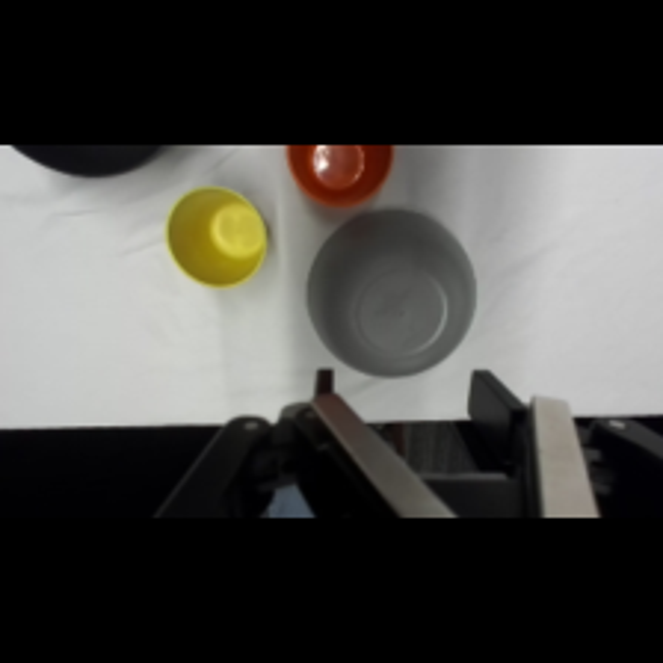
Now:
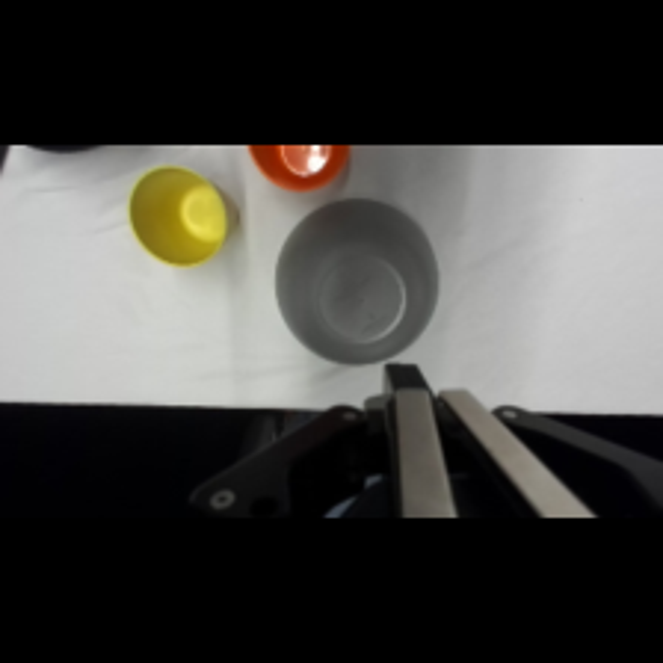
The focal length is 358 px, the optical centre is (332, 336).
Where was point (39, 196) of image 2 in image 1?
[71, 220]
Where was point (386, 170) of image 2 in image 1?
[419, 179]
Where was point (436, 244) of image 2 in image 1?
[471, 251]
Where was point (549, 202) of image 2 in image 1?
[586, 205]
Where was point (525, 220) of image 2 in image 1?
[561, 224]
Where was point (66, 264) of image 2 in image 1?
[97, 287]
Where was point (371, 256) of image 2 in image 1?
[410, 267]
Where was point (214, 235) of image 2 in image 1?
[246, 252]
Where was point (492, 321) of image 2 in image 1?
[529, 327]
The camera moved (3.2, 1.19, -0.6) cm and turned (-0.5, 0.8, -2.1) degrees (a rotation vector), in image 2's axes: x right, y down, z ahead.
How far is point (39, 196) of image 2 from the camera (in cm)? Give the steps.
Match in image 1: (71, 220)
Lens distortion: small
With the camera's turn undone = (71, 220) rotated by (0.5, -0.8, 2.1) degrees = (67, 206)
Shift in x = 67 - 39 = 28 px
Pixels from centre = 67 - 332 = -265 px
Depth = (focal length × move right - pixels from centre × move ahead) / shift = (358 × 3.2 - (-265) × (-0.6)) / 28 = (1145.6 - 159) / 28 = 986.6 / 28 = 35.2 cm
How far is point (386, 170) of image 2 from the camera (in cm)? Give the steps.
Match in image 1: (419, 179)
Lens distortion: small
With the camera's turn undone = (419, 179) rotated by (0.5, -0.8, 2.1) degrees = (420, 179)
Shift in x = 420 - 386 = 34 px
Pixels from centre = 420 - 332 = 88 px
Depth = (focal length × move right - pixels from centre × move ahead) / shift = (358 × 3.2 - 88 × (-0.6)) / 34 = (1145.6 - (-52.8)) / 34 = 1198.4 / 34 = 35.2 cm
